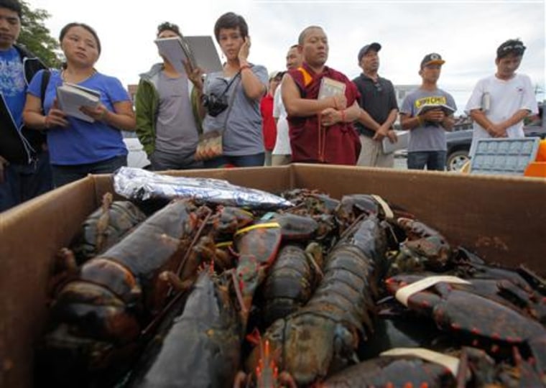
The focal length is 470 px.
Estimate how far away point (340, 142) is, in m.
3.00
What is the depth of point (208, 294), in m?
1.42
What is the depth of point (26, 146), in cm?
277.5
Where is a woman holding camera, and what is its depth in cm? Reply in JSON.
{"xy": [236, 98], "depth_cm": 295.8}
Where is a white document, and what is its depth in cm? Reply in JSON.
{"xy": [190, 52], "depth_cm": 276.2}
